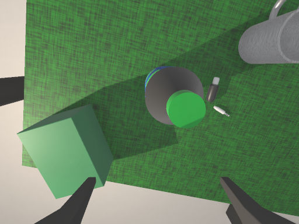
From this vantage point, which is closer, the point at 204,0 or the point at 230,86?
the point at 204,0

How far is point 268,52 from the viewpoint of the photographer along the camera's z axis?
0.726ft

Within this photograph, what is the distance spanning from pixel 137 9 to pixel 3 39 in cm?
117.8

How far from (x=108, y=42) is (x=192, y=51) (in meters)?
0.152

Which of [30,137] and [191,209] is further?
[191,209]

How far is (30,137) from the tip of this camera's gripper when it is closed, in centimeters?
21.8

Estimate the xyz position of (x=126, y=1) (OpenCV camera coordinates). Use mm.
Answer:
(-37, -184, 258)

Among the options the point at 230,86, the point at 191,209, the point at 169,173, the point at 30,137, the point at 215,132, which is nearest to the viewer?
the point at 30,137

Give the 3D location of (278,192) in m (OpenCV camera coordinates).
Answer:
(0.319, 0.200, 0.384)

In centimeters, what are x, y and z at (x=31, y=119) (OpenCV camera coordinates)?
(-23.6, 1.6, 31.2)

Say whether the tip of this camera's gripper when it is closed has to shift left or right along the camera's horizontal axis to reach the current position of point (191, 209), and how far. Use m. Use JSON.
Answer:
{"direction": "right", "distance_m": 0.373}

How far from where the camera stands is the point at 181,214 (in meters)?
1.425

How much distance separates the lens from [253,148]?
34.5cm

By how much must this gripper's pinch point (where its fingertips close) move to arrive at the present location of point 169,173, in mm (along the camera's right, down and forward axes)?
(40, 91, 240)

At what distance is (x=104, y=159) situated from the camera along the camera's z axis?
29.5 cm

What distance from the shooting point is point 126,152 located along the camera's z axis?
1.113 ft

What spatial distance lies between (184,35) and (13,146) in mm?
1481

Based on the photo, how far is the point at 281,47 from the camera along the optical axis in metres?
0.265

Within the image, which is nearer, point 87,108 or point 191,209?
point 87,108

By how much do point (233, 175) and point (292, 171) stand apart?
140 mm

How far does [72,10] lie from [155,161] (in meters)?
0.327

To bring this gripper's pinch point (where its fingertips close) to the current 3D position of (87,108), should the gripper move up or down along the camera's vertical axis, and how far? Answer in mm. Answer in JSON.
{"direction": "up", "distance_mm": 57}

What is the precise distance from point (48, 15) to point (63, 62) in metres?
0.077

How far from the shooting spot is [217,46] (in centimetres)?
28.3

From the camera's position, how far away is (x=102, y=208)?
1381 mm

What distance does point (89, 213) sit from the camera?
1390 millimetres

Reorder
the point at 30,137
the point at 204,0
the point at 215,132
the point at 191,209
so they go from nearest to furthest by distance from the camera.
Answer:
the point at 30,137 < the point at 204,0 < the point at 215,132 < the point at 191,209
